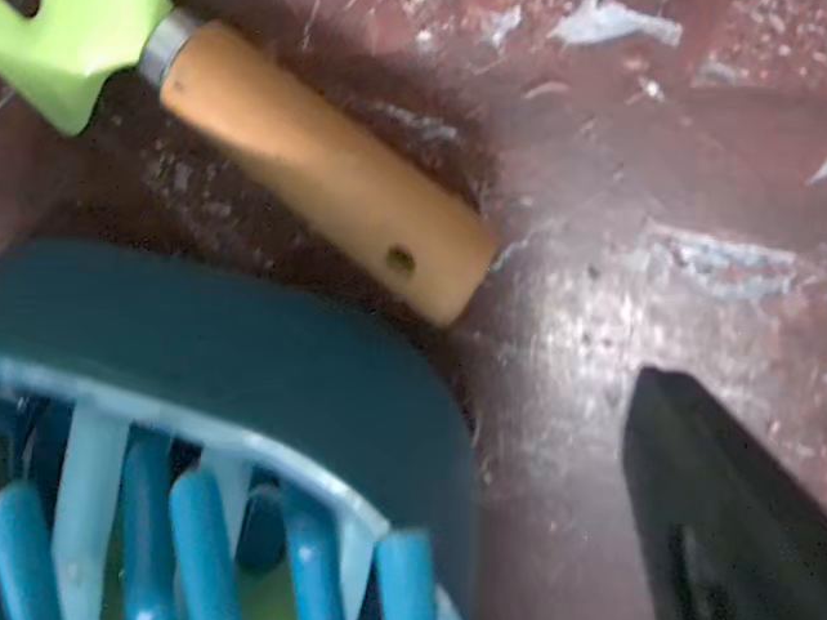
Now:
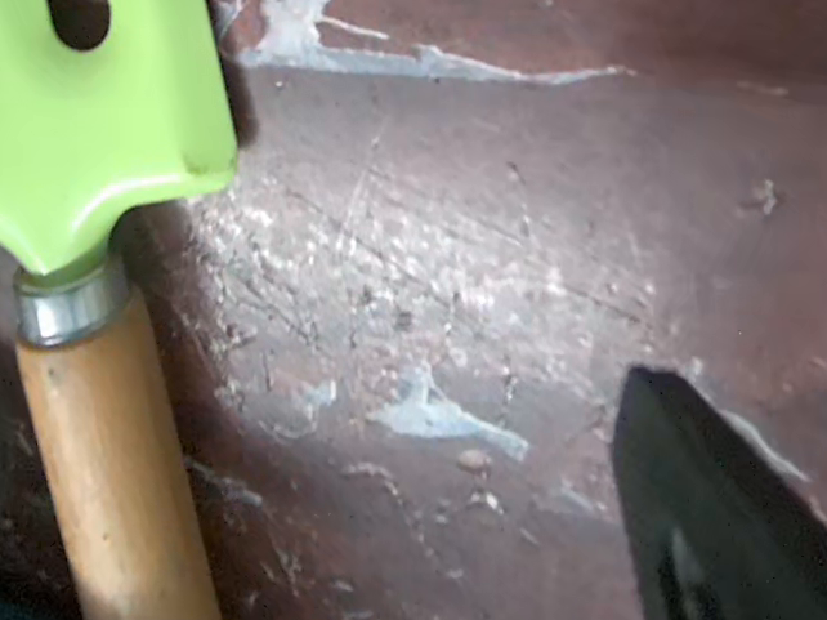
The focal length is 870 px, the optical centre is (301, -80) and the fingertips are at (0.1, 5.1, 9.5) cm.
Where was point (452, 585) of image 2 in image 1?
[621, 183]
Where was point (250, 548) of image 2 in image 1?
[453, 179]
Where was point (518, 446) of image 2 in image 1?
[674, 32]
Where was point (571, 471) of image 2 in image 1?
[717, 45]
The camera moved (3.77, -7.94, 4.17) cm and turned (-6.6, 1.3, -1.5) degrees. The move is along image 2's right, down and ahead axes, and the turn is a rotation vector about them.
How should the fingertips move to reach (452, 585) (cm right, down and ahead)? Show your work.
Same point in image 1: (621, 183)
Lens distortion: small
Corrected for the turn = (621, 183) rotated by (6.6, -1.3, 1.5) degrees = (585, 83)
Parallax in y = 83 - 585 = -502 px
Pixels from centre = 83 - (-80) = 163 px
Depth = (focal length * move down - pixels from centre * move ahead) / parallax = (870 * (-7.94) - 163 * 4.17) / (-502) = (-6907.8 - 679.71) / (-502) = -7587.51 / (-502) = 15.1 cm
Right of the camera: about 2.6 cm
Down from the camera: about 10.8 cm
From the fingertips = (right, down, depth) - fingertips = (2.6, 10.8, 15.1) - (0.1, 5.1, 9.5) = (2.5, 5.7, 5.6) cm
Between the fingers? no
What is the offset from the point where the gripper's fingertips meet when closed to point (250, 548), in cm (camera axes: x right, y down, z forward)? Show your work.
Same point in image 1: (453, 179)
Lens distortion: small
Corrected for the turn = (453, 179) rotated by (6.6, -1.3, 1.5) degrees = (424, 76)
Parallax in y = 76 - 548 = -472 px
Pixels from centre = 76 - (-80) = 156 px
Depth = (focal length * move down - pixels from centre * move ahead) / parallax = (870 * (-7.94) - 156 * 4.17) / (-472) = (-6907.8 - 650.52) / (-472) = -7558.32 / (-472) = 16.0 cm
Right of the camera: about -0.9 cm
Down from the camera: about 10.8 cm
From the fingertips = (right, down, depth) - fingertips = (-0.9, 10.8, 16.0) - (0.1, 5.1, 9.5) = (-1.0, 5.7, 6.5) cm
Between the fingers? no
